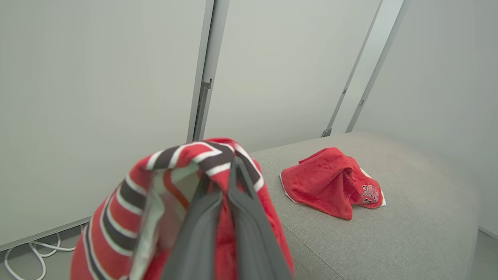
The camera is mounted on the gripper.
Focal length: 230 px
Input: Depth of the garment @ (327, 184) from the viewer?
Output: 0.446 m.
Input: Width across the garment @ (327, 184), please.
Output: 0.168 m.
